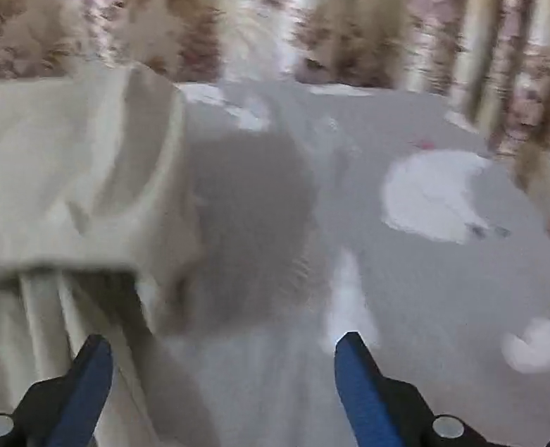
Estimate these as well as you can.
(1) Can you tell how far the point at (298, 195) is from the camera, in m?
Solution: 0.330
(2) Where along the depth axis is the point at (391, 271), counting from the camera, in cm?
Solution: 27.6
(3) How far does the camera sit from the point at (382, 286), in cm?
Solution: 26.6
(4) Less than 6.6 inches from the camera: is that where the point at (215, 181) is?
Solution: no
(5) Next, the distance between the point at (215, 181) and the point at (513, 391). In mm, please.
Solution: 260
